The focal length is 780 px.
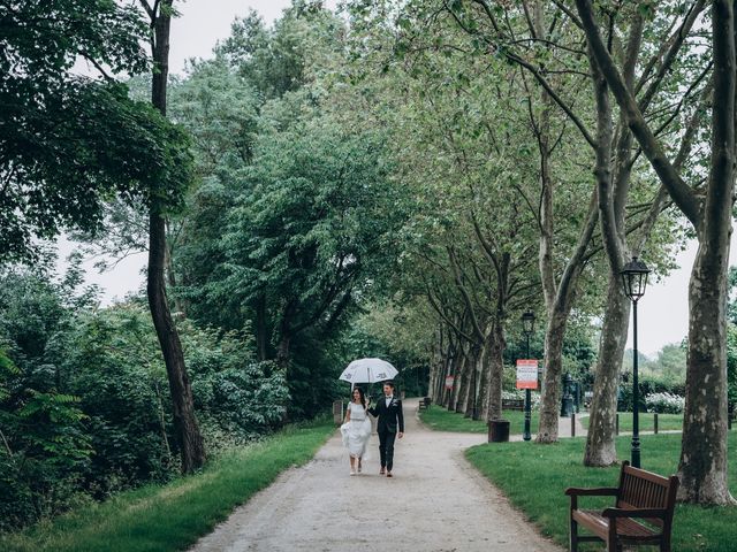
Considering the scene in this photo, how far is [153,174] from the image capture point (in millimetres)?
12562

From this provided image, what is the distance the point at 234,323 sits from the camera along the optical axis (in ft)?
110

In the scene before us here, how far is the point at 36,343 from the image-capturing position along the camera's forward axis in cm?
2142

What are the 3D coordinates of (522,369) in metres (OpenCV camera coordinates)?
(4.60, 2.81, 23.33)

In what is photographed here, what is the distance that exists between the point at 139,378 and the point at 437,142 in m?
10.9

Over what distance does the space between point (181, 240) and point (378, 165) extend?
12700mm

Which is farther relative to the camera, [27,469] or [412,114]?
[412,114]

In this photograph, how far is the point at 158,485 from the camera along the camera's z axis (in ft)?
51.4

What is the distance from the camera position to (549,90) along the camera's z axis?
44.4 feet

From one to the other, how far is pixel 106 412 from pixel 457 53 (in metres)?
12.9

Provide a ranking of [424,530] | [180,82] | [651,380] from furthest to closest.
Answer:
[651,380] → [180,82] → [424,530]

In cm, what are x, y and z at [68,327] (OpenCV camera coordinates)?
(-816, 139, 2120)

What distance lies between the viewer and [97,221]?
13578 millimetres

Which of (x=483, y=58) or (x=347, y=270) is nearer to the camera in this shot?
(x=483, y=58)

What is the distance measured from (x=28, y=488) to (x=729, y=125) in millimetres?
12464

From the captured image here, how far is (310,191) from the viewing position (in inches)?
1131

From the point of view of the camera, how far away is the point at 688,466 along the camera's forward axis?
10.2 m

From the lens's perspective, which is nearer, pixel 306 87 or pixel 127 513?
pixel 127 513

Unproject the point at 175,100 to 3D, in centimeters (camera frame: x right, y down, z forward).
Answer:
(-860, -783, 3475)

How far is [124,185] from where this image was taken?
12789 millimetres

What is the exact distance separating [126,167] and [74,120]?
1.20 meters

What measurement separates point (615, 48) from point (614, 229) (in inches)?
215

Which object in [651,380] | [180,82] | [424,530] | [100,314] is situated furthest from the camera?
[651,380]
